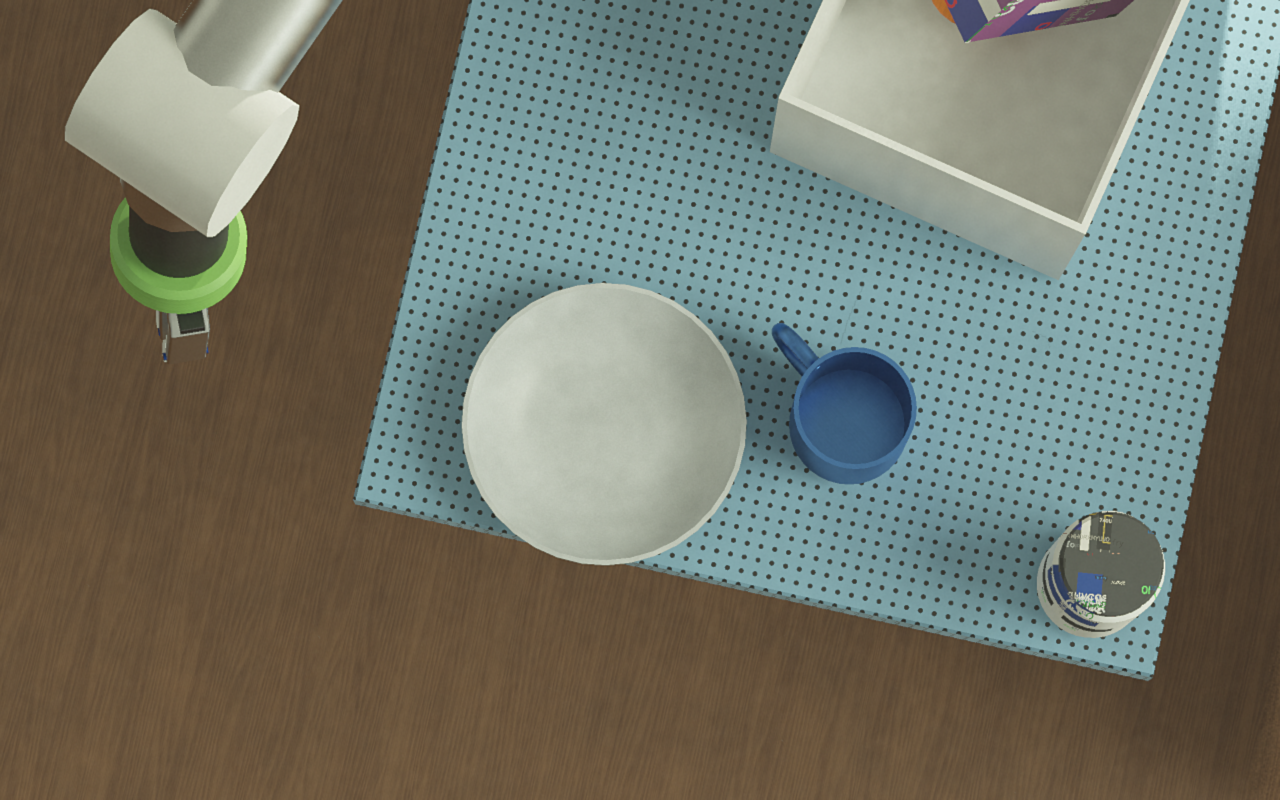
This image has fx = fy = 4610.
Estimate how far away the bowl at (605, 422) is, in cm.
287.7
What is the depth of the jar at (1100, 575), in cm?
274.9
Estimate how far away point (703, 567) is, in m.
2.884
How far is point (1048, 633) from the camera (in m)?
2.879
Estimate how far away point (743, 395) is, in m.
2.899
